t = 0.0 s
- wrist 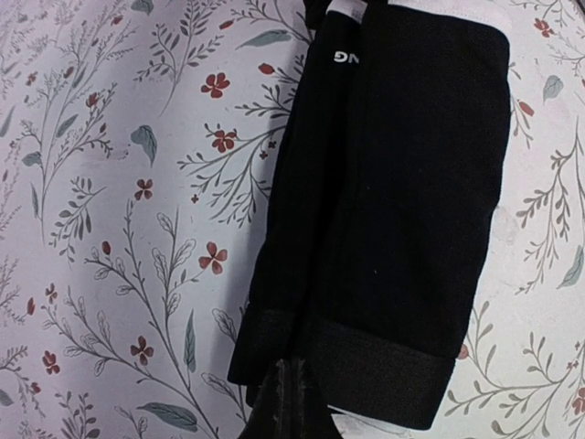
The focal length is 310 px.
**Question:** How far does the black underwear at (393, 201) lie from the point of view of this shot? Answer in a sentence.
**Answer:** Looking through the camera, the black underwear at (393, 201) is about 109 millimetres away.

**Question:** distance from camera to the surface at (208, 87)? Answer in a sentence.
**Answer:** The surface at (208, 87) is at a depth of 158 millimetres.

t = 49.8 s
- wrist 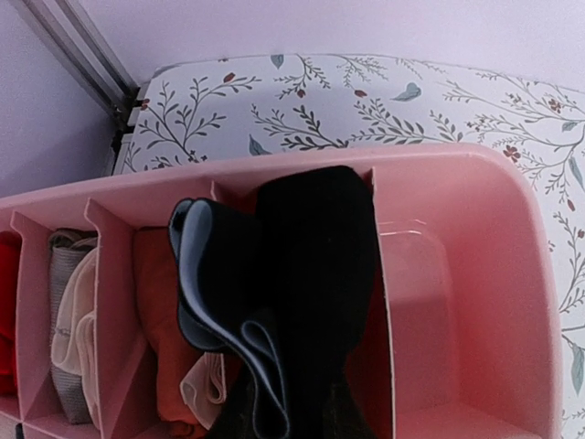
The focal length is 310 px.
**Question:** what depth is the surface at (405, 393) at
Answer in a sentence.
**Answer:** From the viewpoint of this photo, the surface at (405, 393) is 149 millimetres away.

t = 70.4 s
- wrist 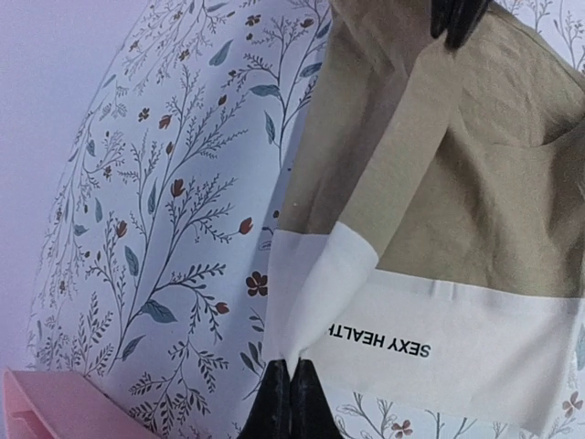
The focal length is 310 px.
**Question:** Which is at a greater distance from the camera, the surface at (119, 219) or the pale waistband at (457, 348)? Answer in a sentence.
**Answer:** Of the surface at (119, 219) and the pale waistband at (457, 348), the camera is farther from the surface at (119, 219).

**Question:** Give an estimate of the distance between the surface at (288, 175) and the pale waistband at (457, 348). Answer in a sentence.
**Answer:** The surface at (288, 175) and the pale waistband at (457, 348) are 145 millimetres apart.

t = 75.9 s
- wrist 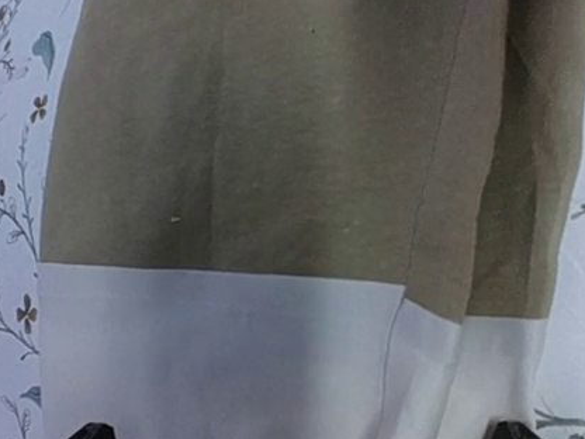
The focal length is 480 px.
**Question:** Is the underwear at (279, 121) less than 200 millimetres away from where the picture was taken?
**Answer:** Yep

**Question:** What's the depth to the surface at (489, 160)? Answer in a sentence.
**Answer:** The surface at (489, 160) lies at roughly 101 millimetres from the camera.

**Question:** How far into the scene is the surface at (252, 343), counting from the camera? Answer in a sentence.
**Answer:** The distance between the camera and the surface at (252, 343) comes out to 122 millimetres.

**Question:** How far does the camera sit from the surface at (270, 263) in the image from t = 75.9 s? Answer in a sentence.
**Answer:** Along the camera's viewing axis, the surface at (270, 263) in the image from t = 75.9 s is 123 millimetres out.

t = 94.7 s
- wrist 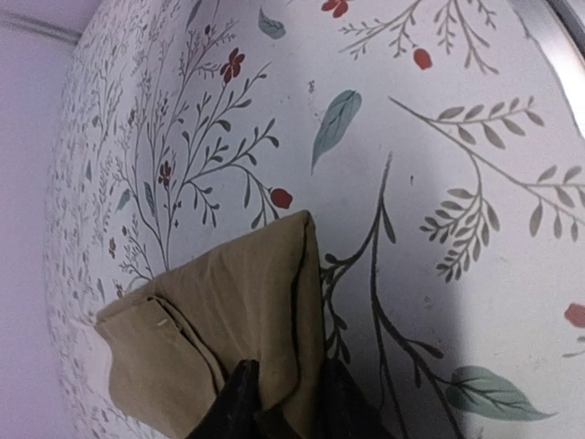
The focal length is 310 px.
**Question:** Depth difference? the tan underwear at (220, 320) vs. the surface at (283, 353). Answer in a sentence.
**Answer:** Behind the surface at (283, 353), at a greater camera distance, sits the tan underwear at (220, 320), by 35 millimetres.

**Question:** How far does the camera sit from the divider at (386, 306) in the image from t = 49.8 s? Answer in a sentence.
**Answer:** The z-distance from the camera to the divider at (386, 306) in the image from t = 49.8 s is 106 millimetres.

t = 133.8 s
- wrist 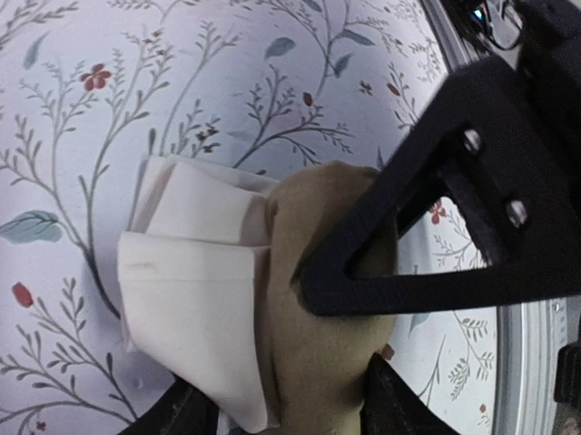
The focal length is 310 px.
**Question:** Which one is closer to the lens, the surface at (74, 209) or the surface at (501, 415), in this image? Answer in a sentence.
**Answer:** When the surface at (74, 209) and the surface at (501, 415) are compared by distance to the camera, the closer is the surface at (74, 209).

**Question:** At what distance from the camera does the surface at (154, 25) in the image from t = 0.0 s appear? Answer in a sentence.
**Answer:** The distance between the lens and the surface at (154, 25) in the image from t = 0.0 s is 178 millimetres.

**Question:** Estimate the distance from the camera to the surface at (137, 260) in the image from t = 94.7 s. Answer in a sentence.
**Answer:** The scene depth at the surface at (137, 260) in the image from t = 94.7 s is 186 millimetres.

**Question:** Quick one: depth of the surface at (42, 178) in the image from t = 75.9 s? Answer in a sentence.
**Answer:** The z-distance from the camera to the surface at (42, 178) in the image from t = 75.9 s is 169 millimetres.

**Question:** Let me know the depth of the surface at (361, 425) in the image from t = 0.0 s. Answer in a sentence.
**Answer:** The range from the camera to the surface at (361, 425) in the image from t = 0.0 s is 115 millimetres.

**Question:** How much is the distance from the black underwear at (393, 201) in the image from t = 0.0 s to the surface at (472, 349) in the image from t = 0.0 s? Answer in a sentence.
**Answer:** The surface at (472, 349) in the image from t = 0.0 s lies at a distance from the black underwear at (393, 201) in the image from t = 0.0 s of about 80 millimetres.

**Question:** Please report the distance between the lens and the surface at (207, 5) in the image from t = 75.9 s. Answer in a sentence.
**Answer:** Seen from the camera, the surface at (207, 5) in the image from t = 75.9 s lies at a depth of 141 millimetres.

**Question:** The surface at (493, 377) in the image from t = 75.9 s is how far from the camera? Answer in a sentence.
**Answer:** The camera sees the surface at (493, 377) in the image from t = 75.9 s at a depth of 97 millimetres.

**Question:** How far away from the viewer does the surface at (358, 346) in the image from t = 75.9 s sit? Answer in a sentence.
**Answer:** The surface at (358, 346) in the image from t = 75.9 s lies at roughly 110 millimetres from the camera.

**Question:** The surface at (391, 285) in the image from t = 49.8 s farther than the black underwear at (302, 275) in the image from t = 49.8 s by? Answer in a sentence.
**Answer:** The front-to-back separation from the black underwear at (302, 275) in the image from t = 49.8 s back to the surface at (391, 285) in the image from t = 49.8 s is 77 millimetres.

